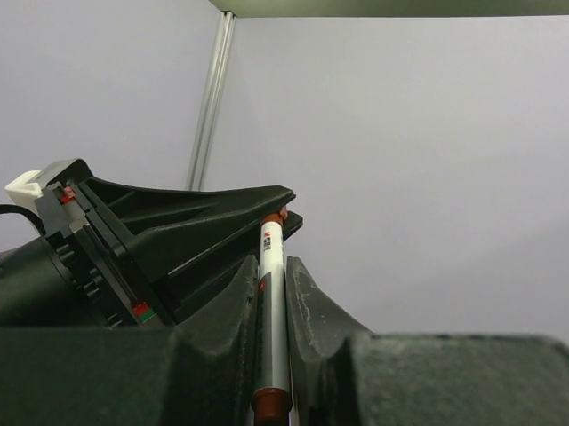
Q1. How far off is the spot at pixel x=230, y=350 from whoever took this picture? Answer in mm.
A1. 63 mm

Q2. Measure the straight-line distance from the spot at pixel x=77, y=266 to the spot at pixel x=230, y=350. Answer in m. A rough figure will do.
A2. 0.12 m

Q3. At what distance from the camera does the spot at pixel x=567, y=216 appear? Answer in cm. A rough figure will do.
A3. 63 cm

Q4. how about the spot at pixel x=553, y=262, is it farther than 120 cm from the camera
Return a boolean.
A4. false

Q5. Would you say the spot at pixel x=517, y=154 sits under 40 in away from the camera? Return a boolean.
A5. true

